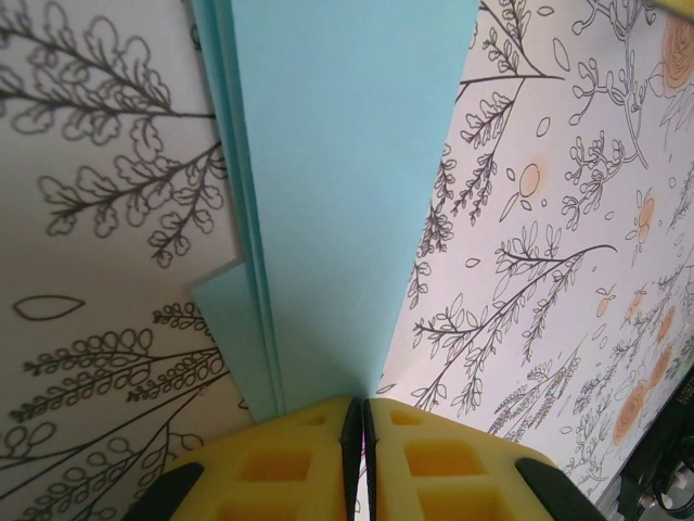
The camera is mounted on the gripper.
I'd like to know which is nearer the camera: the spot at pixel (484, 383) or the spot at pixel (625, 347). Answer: The spot at pixel (484, 383) is in front.
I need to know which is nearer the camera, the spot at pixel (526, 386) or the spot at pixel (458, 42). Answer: The spot at pixel (458, 42), by the look of it.
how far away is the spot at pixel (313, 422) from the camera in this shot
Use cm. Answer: I'd estimate 7.9 centimetres.
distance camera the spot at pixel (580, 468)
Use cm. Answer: The depth is 21.7 centimetres.
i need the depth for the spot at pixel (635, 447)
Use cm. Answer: Depth: 28.8 centimetres.
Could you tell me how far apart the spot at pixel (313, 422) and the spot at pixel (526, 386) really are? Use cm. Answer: They're about 9.8 centimetres apart.
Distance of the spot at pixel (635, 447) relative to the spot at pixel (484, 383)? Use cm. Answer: About 24.2 centimetres.
